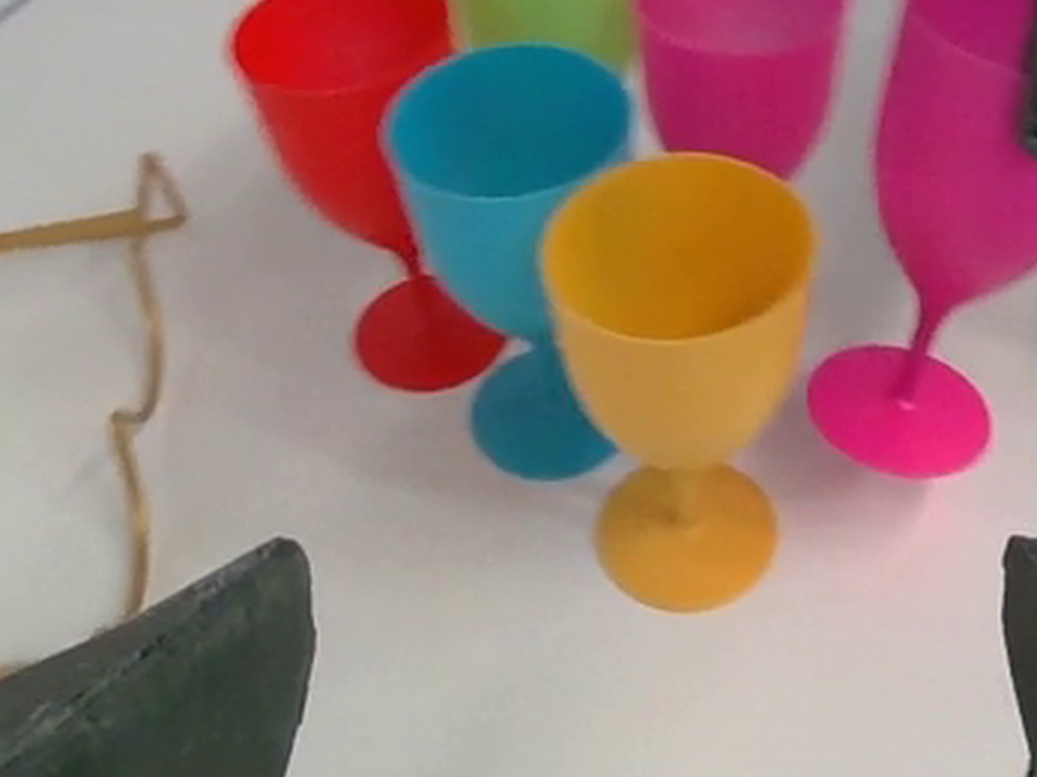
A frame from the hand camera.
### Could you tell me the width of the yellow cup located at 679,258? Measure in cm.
6.9 cm.

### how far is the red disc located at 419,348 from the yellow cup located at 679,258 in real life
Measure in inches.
7.5 in.

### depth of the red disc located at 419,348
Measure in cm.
54.8 cm.

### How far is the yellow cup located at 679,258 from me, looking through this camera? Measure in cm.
40.2 cm.

